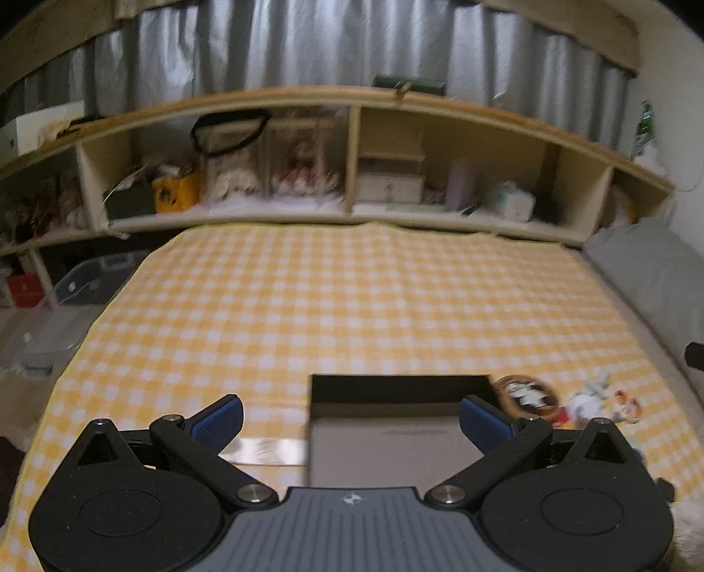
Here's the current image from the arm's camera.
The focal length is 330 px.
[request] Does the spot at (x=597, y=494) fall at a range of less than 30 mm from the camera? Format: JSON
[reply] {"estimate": false}
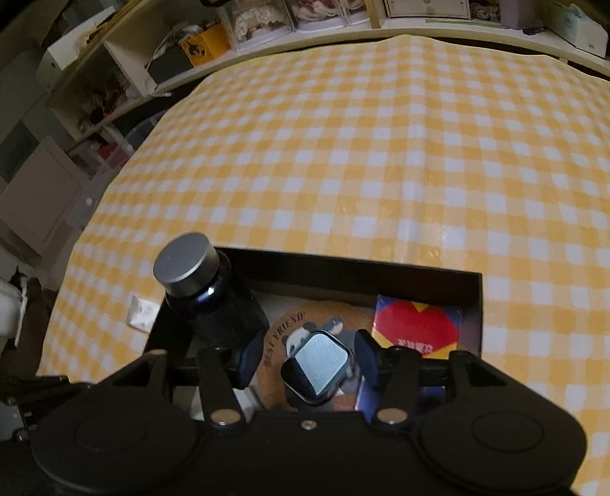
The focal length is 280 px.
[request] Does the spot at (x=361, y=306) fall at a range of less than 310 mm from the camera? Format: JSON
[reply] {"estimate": true}
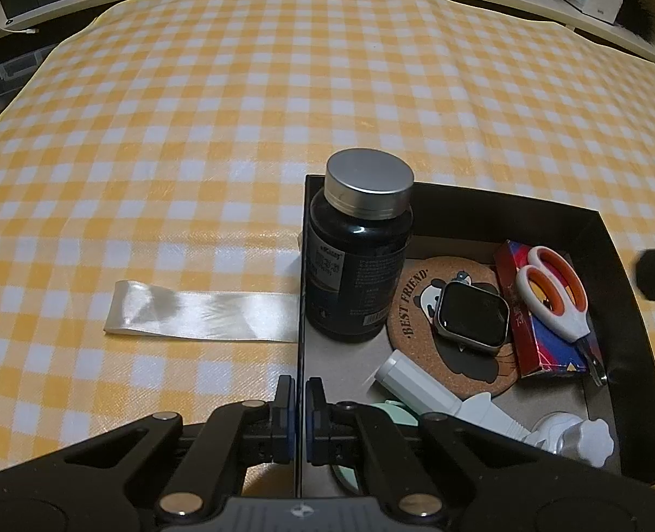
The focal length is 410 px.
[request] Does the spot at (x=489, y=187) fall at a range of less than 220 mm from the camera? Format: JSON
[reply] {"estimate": false}
